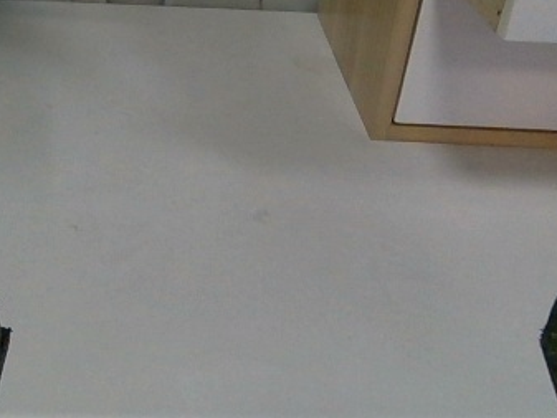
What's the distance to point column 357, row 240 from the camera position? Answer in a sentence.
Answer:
Relative to the camera, point column 357, row 240 sits at a depth of 365 mm.
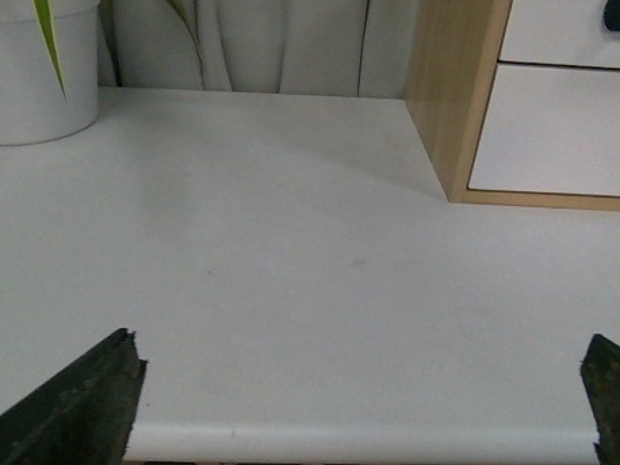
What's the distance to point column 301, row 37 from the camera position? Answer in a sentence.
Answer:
Relative to the camera, point column 301, row 37 sits at a depth of 630 mm.
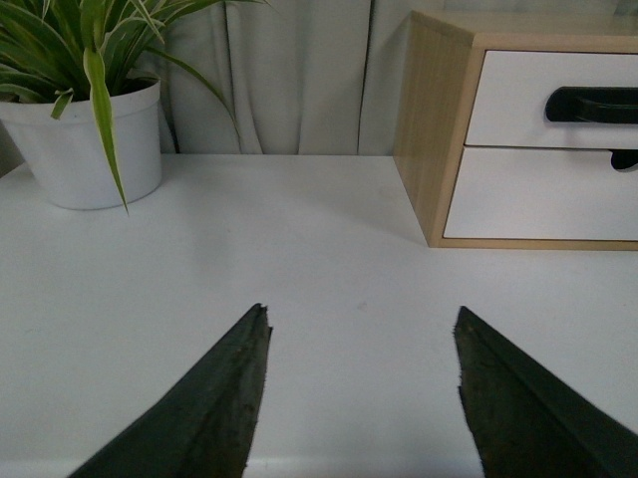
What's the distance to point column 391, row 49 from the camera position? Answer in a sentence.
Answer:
Relative to the camera, point column 391, row 49 sits at a depth of 551 mm.
